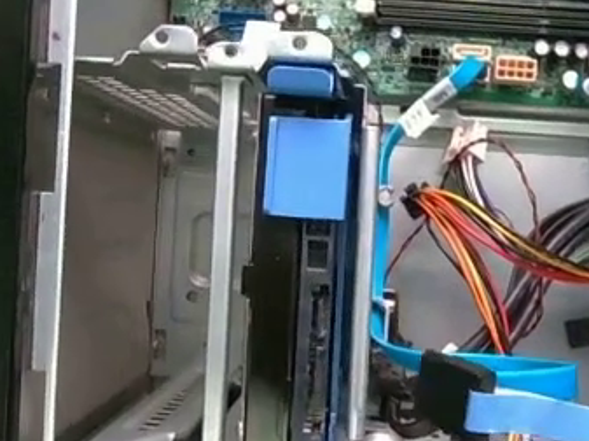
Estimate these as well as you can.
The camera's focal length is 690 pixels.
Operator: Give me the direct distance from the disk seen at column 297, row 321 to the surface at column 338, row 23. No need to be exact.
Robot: 178 mm
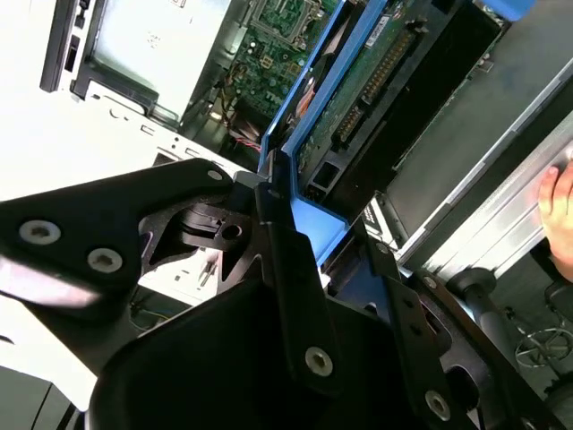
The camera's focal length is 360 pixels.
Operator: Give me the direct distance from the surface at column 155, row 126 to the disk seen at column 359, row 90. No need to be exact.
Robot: 201 mm
